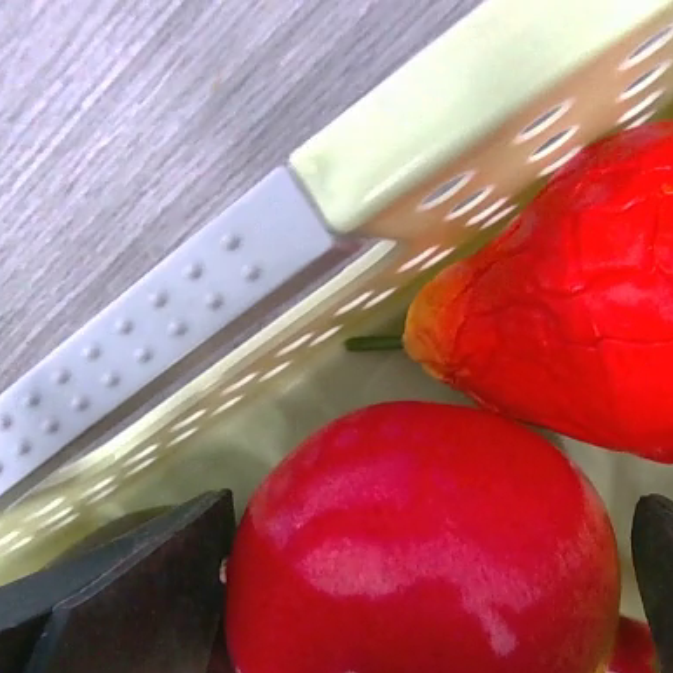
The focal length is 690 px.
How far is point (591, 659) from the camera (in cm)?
11.5
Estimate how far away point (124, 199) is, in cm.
16.8
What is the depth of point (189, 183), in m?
0.164
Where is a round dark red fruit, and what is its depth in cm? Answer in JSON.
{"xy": [424, 571], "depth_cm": 10.5}
